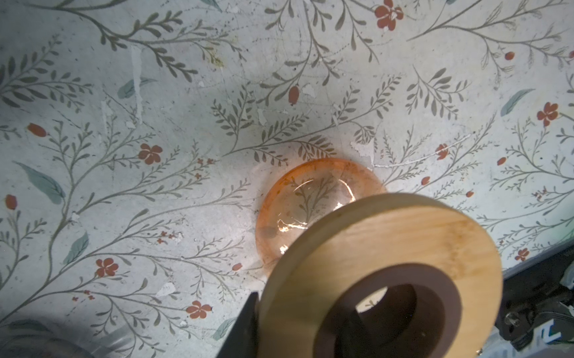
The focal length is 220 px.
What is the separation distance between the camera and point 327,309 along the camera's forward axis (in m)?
0.072

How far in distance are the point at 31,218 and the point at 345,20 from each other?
0.786ft

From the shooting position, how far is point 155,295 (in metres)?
0.181

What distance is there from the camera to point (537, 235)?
0.211 meters

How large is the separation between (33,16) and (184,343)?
0.230 metres

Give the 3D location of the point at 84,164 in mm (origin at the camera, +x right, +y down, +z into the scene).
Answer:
(-130, -9, 150)

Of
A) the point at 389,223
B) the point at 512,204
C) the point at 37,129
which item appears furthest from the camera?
the point at 512,204

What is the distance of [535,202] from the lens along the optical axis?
0.201 m

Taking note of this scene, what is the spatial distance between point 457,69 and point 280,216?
0.168 metres

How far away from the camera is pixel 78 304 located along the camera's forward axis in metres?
0.175

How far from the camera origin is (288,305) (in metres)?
0.070

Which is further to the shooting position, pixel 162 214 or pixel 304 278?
pixel 162 214

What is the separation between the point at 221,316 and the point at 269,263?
6.1 cm

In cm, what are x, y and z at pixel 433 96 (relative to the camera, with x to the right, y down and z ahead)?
(11.1, -5.8, 16.4)

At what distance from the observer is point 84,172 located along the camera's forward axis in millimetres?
151

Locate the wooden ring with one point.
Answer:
[391, 241]

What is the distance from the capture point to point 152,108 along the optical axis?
14.6cm
